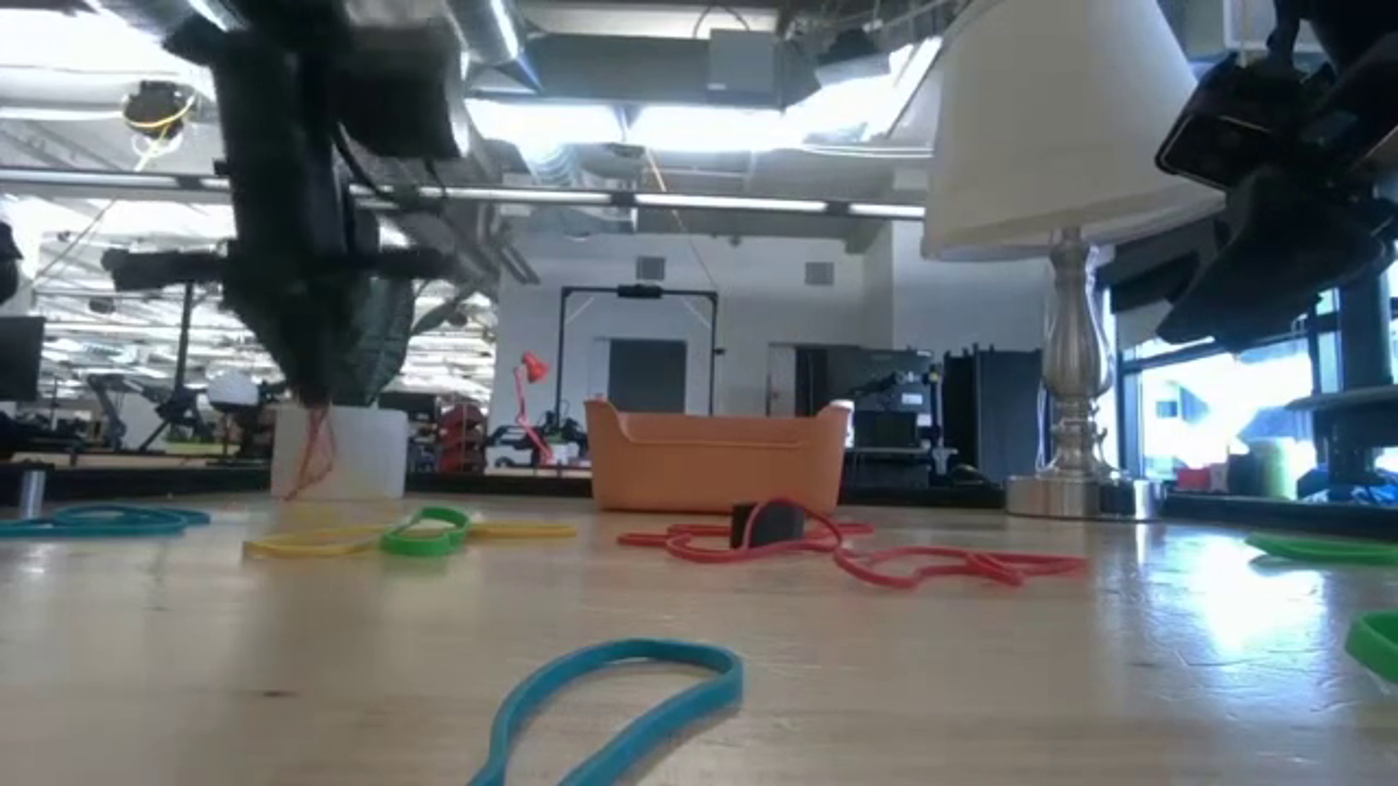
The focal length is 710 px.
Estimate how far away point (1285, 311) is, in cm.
32.8
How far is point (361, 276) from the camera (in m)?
0.429
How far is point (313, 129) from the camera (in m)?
0.401
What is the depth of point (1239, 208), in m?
0.327
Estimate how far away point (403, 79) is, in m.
0.390
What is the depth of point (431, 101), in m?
0.395
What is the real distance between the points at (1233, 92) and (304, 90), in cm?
47.3
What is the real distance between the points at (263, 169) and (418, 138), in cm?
8.3
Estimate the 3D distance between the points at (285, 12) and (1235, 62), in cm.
49.0
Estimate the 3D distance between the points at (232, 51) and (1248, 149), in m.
0.519
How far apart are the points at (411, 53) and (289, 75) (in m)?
0.066
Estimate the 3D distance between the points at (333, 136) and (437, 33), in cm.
8.6
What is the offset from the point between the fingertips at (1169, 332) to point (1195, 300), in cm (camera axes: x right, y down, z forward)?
0.8, -1.4, -0.6
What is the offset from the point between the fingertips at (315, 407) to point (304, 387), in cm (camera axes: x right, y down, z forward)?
0.1, -1.2, -1.4
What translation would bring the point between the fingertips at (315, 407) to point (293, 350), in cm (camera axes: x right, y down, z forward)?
-0.4, -3.5, -1.8
